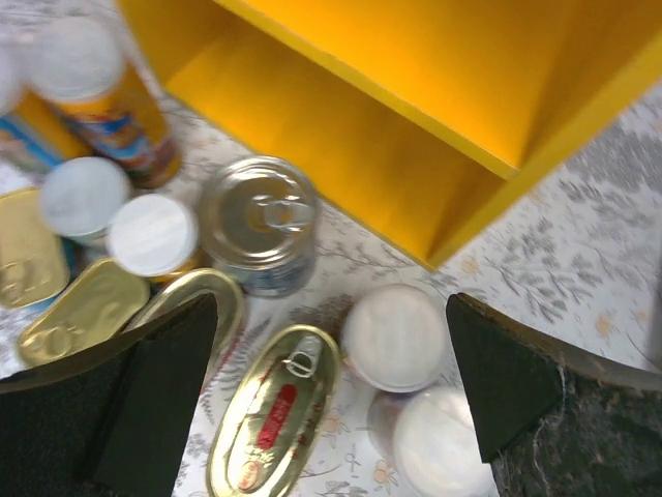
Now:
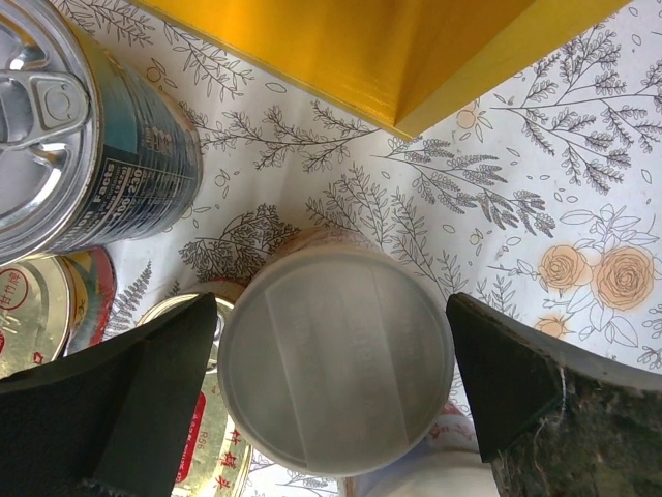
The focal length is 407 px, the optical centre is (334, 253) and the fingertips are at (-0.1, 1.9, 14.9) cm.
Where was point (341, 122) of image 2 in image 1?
[396, 257]
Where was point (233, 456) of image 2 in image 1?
[305, 437]
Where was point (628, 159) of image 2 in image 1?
[565, 307]
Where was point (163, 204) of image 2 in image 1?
[296, 280]
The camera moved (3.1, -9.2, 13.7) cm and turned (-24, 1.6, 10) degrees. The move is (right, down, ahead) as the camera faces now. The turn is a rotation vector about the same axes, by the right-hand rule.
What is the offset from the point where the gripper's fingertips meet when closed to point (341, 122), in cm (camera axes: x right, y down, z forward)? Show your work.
Same point in image 1: (396, 257)
Lens distortion: small
Without the rotation = (396, 257) rotated by (24, -1.6, -10) degrees = (373, 66)
Parallax in y = 66 - 122 = -56 px
Pixels from centre = 66 - 253 = -187 px
Depth = (focal length × move down - pixels from centre × move ahead) / parallax = (407 × (-9.2) - (-187) × 13.7) / (-56) = (-3744.4 - (-2561.9)) / (-56) = -1182.5 / (-56) = 21.1 cm
Right of the camera = (x - centre x) × depth / focal length = (341 - 334) × 21.1 / 407 = 0.4 cm
Down from the camera = (y - centre y) × depth / focal length = (122 - 253) × 21.1 / 407 = -6.8 cm
Offset = (right, down, depth) - fingertips = (0.4, -6.8, 21.1) - (-0.1, 1.9, 14.9) = (0.5, -8.7, 6.2) cm
Between the fingers? no
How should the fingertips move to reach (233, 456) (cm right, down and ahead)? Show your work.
Same point in image 1: (305, 437)
Lens distortion: small
Without the rotation = (305, 437) rotated by (24, -1.6, -10) degrees = (312, 259)
Parallax in y = 259 - 456 = -197 px
Pixels from centre = 259 - 253 = 6 px
Depth = (focal length × move down - pixels from centre × move ahead) / parallax = (407 × (-9.2) - 6 × 13.7) / (-197) = (-3744.4 - 82.2) / (-197) = -3826.6 / (-197) = 19.4 cm
Right of the camera ≈ -4.9 cm
Down from the camera ≈ 9.8 cm
Offset = (right, down, depth) - fingertips = (-4.9, 9.8, 19.4) - (-0.1, 1.9, 14.9) = (-4.8, 7.9, 4.5) cm
Between the fingers? no
